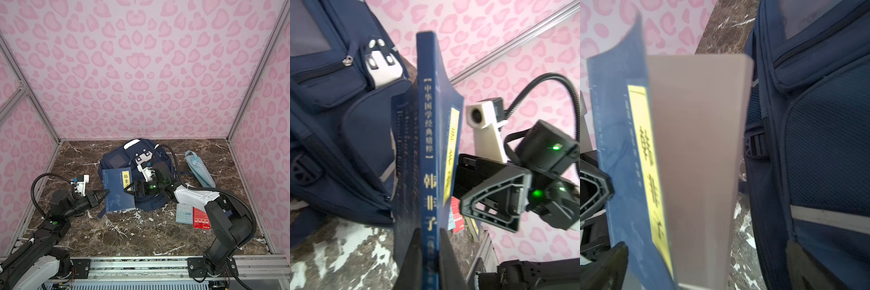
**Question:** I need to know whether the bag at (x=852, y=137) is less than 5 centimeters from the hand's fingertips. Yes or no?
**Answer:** no

